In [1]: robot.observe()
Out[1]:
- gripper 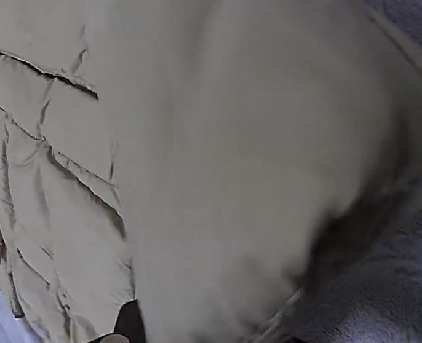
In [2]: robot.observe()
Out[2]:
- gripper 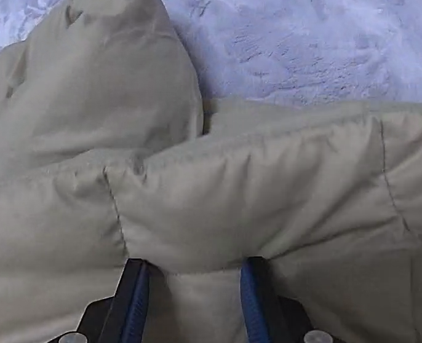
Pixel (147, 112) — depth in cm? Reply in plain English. It's roughly 13.6 centimetres from the lens.
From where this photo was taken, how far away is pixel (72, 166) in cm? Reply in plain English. 11.0 centimetres from the camera.
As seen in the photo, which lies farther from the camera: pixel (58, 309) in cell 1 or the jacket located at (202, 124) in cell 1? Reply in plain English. The more distant is pixel (58, 309) in cell 1.
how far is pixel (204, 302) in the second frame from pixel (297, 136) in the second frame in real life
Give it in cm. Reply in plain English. That's roughly 6.0 centimetres.
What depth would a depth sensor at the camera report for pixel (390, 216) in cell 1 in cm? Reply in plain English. It's roughly 6.7 centimetres from the lens.
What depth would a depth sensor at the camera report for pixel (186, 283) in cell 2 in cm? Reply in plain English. About 12.0 centimetres.
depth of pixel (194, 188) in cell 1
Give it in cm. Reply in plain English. Approximately 7.2 centimetres.
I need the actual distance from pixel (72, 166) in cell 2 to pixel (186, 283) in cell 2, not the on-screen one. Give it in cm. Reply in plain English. About 5.2 centimetres, straight-line.
